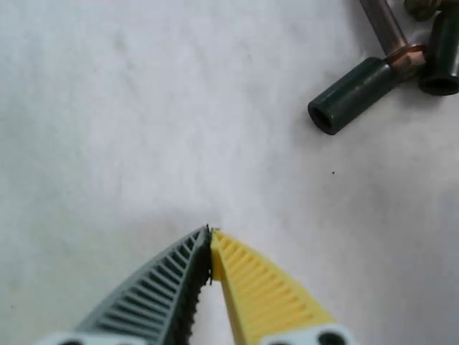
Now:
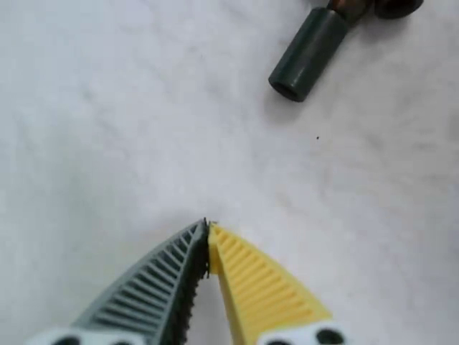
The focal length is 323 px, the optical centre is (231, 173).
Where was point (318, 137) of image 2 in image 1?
[334, 172]
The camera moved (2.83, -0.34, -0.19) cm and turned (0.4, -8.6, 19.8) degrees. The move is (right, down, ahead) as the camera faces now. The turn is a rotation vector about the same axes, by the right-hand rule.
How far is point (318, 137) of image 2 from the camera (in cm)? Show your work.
In image 1: (334, 172)
Lens distortion: small
With the camera's turn undone = (334, 172) rotated by (-0.4, 8.6, -19.8) degrees = (383, 129)
Shift in x = 383 − 318 = 65 px
Pixels from centre = 383 − 231 = 152 px
Depth = (focal length × move right − pixels from centre × move ahead) / shift = (323 × 2.83 − 152 × (-0.19)) / 65 = (914.09 − (-28.88)) / 65 = 942.97 / 65 = 14.5 cm
